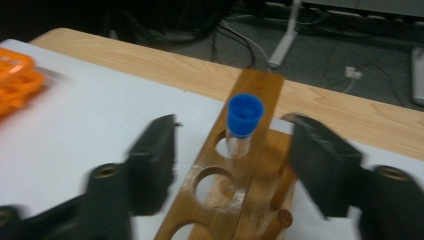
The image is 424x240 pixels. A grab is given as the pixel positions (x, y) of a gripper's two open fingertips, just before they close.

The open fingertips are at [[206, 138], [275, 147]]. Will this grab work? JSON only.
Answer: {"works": true}

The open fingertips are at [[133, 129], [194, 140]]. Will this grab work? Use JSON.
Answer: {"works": false, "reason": "misses"}

